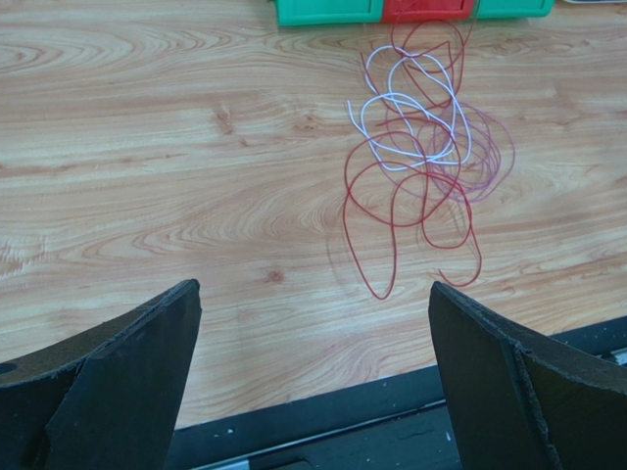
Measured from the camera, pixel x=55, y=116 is 40.3 centimeters away.
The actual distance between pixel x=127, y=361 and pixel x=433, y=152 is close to 45.0 centimeters.
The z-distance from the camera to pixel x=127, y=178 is 40.3 centimeters.
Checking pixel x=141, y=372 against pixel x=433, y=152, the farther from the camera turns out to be pixel x=433, y=152.
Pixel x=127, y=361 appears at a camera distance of 9.2 centimeters.
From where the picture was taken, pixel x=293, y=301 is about 40.9 centimeters away.
